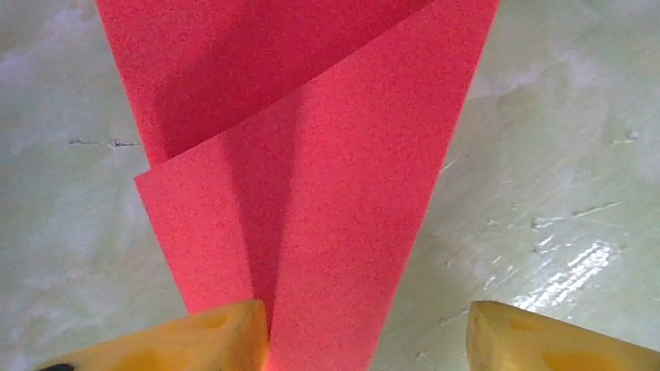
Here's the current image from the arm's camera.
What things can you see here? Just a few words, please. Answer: Folded red paper, pale green marbled surface, two yellow gripper fingers
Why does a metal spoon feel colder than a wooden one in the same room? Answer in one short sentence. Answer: Metal conducts heat away from your hand faster than wood does.
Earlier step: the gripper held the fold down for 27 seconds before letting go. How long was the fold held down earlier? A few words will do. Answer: For 27 seconds
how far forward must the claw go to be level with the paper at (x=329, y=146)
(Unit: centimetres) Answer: 3.6 cm
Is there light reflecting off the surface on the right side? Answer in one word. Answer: Yes
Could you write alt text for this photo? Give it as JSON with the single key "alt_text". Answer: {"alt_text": "A folded sheet of red paper on a shiny, pale green marbled surface, with yellow gripper fingers at the bottom edge."}
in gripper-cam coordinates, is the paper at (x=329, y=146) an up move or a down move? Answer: Up
